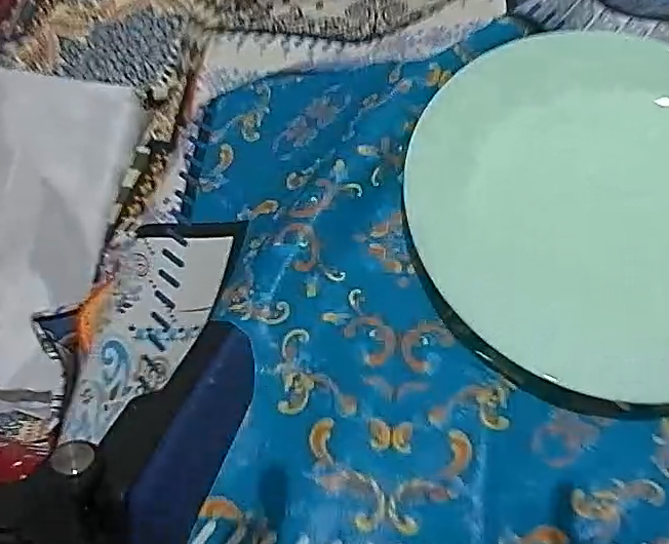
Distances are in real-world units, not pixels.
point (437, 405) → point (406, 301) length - 42 mm
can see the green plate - 1
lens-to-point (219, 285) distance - 273 mm
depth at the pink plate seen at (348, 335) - no pink plate visible
